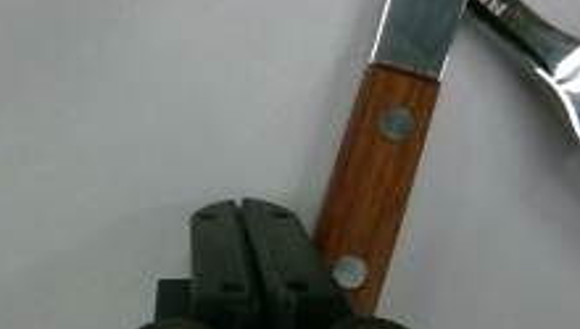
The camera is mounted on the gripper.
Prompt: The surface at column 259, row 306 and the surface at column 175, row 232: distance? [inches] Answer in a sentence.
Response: The actual distance between the surface at column 259, row 306 and the surface at column 175, row 232 is close to 1.6 in.

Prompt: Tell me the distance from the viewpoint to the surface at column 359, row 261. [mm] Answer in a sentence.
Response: The distance between the lens and the surface at column 359, row 261 is 95 mm.

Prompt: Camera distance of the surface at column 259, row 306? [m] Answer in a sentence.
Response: From where the picture was taken, the surface at column 259, row 306 is about 0.072 m away.

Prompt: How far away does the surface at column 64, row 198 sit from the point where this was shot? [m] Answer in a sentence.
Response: Along the camera's viewing axis, the surface at column 64, row 198 is 0.106 m out.

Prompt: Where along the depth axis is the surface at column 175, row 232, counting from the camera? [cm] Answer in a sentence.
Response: Looking through the camera, the surface at column 175, row 232 is about 10.9 cm away.

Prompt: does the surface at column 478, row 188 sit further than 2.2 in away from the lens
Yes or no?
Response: yes

